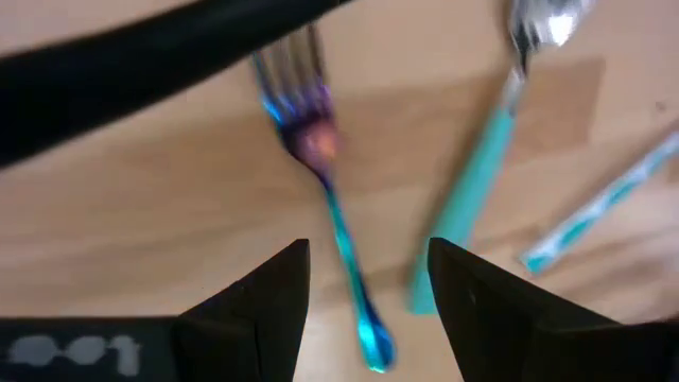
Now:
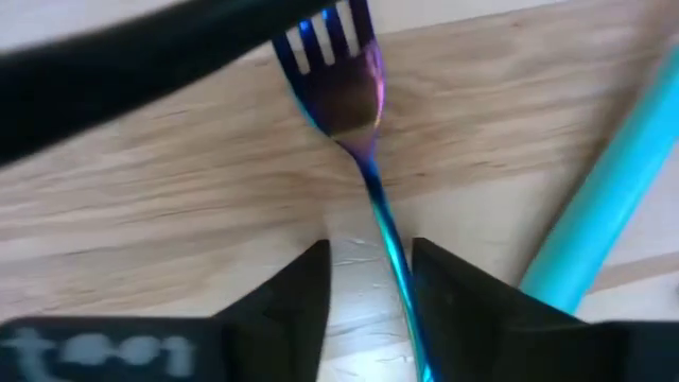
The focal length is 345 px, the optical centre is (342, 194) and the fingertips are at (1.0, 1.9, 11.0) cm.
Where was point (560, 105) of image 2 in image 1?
[436, 143]
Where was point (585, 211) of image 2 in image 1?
[452, 205]
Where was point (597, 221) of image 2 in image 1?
[459, 210]
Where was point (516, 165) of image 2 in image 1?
[411, 177]
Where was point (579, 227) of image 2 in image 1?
[449, 214]
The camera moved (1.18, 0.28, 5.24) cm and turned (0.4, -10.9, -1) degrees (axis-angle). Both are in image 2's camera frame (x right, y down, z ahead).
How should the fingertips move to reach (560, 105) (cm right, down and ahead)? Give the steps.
Same point in image 1: (436, 143)
Lens distortion: small
Without the rotation = (436, 143) rotated by (-0.4, 10.9, 1) degrees = (512, 144)
Disparity in x = 512 − 560 = -48 px
Pixels from centre = 512 − 342 = 170 px
Depth = (focal length × move right − pixels from centre × move ahead) ÷ disparity = (345 × 1.18 − 170 × 5.24) ÷ (-48) = (407.1 − 890.8) ÷ (-48) = -483.7 ÷ (-48) = 10.1 cm
Right of the camera = (x − centre x) × depth ÷ focal length = (560 − 342) × 10.1 ÷ 345 = 6.4 cm
Down from the camera = (y − centre y) × depth ÷ focal length = (105 − 194) × 10.1 ÷ 345 = -2.6 cm
Offset = (right, down, depth) − fingertips = (6.4, -2.6, 10.1) − (1.0, 1.9, 11.0) = (5.4, -4.5, -0.9) cm
Between the fingers? no
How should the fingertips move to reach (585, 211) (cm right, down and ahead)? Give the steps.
Same point in image 1: (452, 205)
Lens distortion: small
Without the rotation = (452, 205) rotated by (-0.4, 10.9, 1) degrees = (530, 211)
Disparity in x = 530 − 585 = -55 px
Pixels from centre = 530 − 342 = 188 px
Depth = (focal length × move right − pixels from centre × move ahead) ÷ disparity = (345 × 1.18 − 188 × 5.24) ÷ (-55) = (407.1 − 985.12) ÷ (-55) = -578.02 ÷ (-55) = 10.5 cm
Right of the camera = (x − centre x) × depth ÷ focal length = (585 − 342) × 10.5 ÷ 345 = 7.4 cm
Down from the camera = (y − centre y) × depth ÷ focal length = (211 − 194) × 10.5 ÷ 345 = 0.5 cm
Offset = (right, down, depth) − fingertips = (7.4, 0.5, 10.5) − (1.0, 1.9, 11.0) = (6.4, -1.4, -0.5) cm
Between the fingers? no
